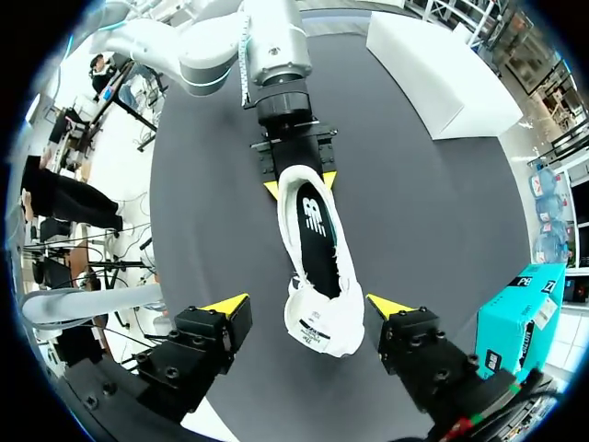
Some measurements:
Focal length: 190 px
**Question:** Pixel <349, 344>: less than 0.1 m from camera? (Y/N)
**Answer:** N

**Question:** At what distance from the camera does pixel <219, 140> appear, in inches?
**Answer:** 14.2 in

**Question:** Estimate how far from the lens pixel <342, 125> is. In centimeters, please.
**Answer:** 34.3 cm

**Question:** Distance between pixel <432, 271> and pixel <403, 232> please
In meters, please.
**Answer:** 0.096 m

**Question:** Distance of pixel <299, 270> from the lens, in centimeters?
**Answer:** 23.2 cm

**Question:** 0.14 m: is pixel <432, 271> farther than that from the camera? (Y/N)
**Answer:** Y

